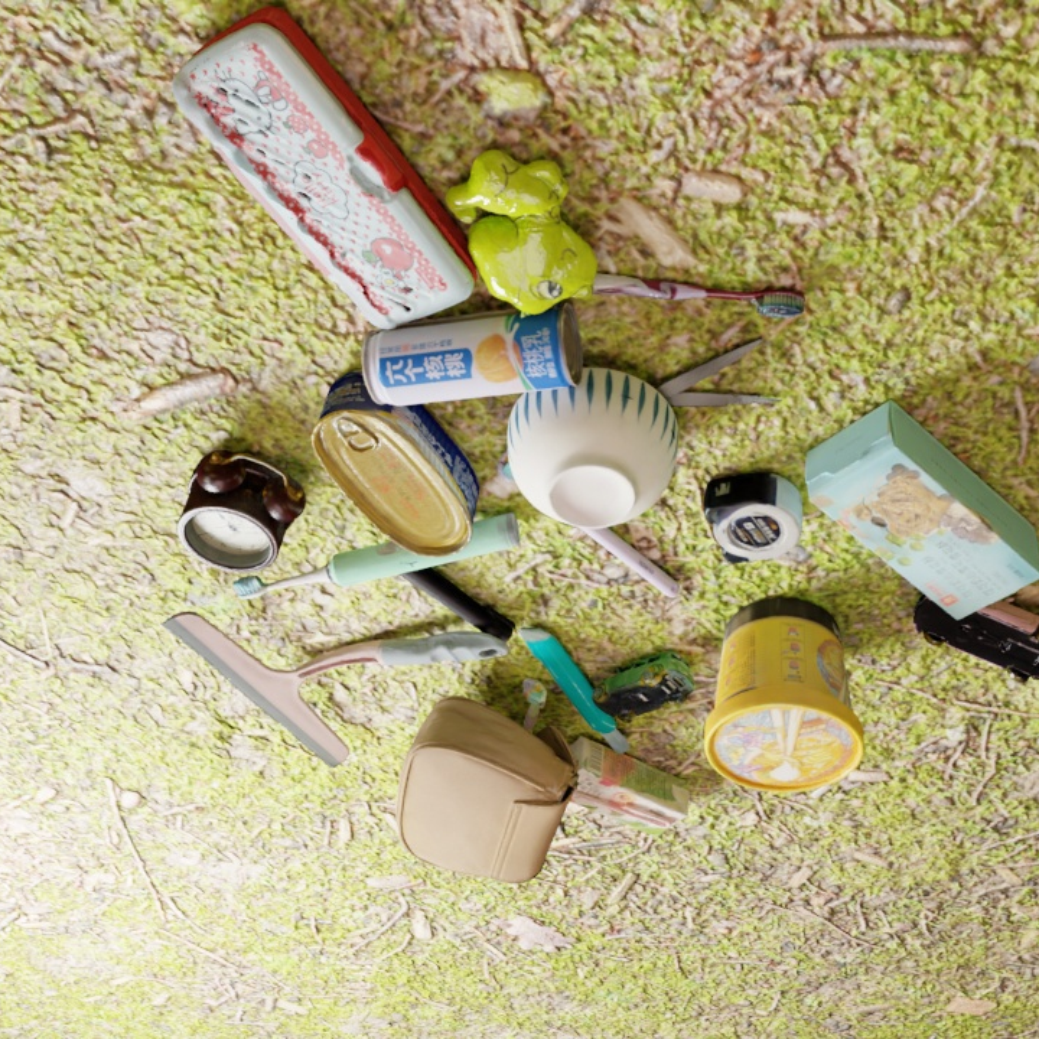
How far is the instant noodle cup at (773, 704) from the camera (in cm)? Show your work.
Endpoints: (782, 595), (782, 790)
Actual size ≈ 15.1 cm
Size in the image = 790 - 595 = 195 px
Focal length ≈ 1320 px
Depth = focal length · actual size / size in the image = 1320 · 15.1 / 195 = 102.2 cm
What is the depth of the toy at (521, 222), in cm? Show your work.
Endpoints: (486, 150), (550, 308)
Actual size ≈ 10.2 cm
Size in the image = √((550 - 486)² + (308 - 150)²) = 170 px
Depth = focal length · actual size / size in the image = 1320 · 10.2 / 170 = 79.2 cm
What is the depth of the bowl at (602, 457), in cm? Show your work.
Endpoints: (506, 444), (678, 444)
Actual size ≈ 11.4 cm
Size in the image = 678 - 506 = 172 px
Depth = focal length · actual size / size in the image = 1320 · 11.4 / 172 = 87.5 cm
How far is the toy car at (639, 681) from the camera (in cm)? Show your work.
Endpoints: (597, 702), (690, 669)
Actual size ≈ 8.3 cm
Size in the image = √((690 - 597)² + (702 - 669)²) = 99 px
Depth = focal length · actual size / size in the image = 1320 · 8.3 / 99 = 110.7 cm
